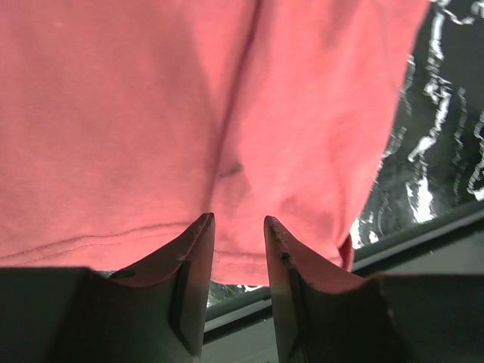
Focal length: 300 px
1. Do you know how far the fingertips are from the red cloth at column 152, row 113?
0.073 m
